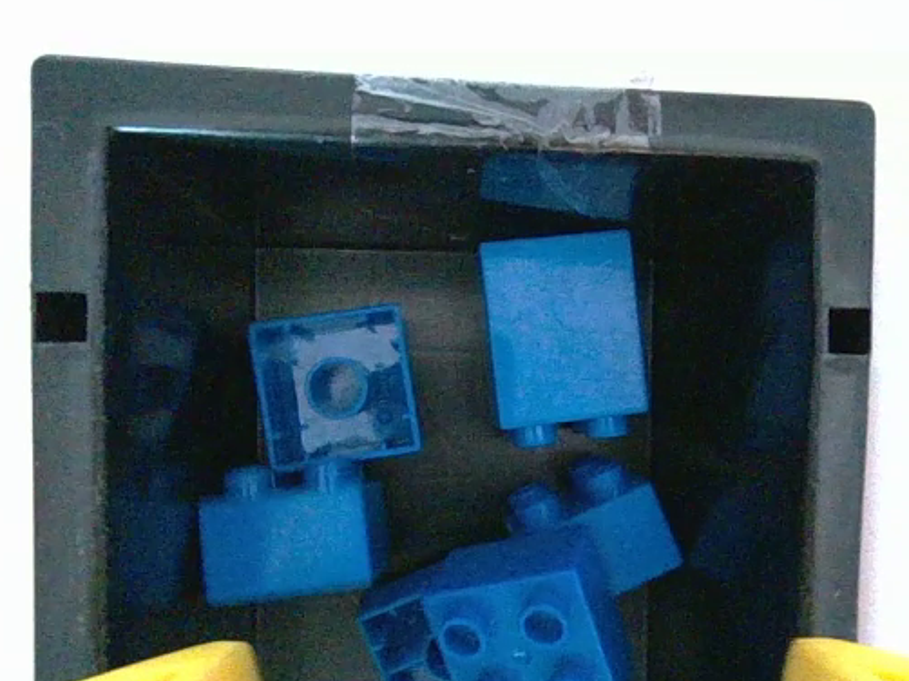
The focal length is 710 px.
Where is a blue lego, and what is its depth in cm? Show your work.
Location: (558, 294)
Opposite edges: (554, 237), (574, 422)
Size in pixels = sqrt((574 - 554)**2 + (422 - 237)**2) = 186 px
True size ~ 3.8 cm
Distance from the camera = focal length * true size / size in pixels = 710 * 3.8 / 186 = 14.5 cm
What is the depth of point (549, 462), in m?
0.180
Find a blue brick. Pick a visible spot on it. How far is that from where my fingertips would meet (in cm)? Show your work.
Where the fingertips would meet: pixel (520, 678), depth ~ 9.3 cm
Blue brick: pixel (611, 502), depth ~ 14.3 cm
Ahead = object depth - fingertip depth = 14.3 - 9.3 = 5.0 cm
Right of the fingertips ~ 1.9 cm
Down from the fingertips ~ -1.7 cm
Straight-line distance = sqrt(ahead**2 + right**2 + down**2) = sqrt(5.0**2 + 1.9**2 + (-1.7)**2) = 5.6 cm
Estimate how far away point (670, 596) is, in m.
0.162
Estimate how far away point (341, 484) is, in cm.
14.0
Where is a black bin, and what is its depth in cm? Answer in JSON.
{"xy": [229, 198], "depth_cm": 12.8}
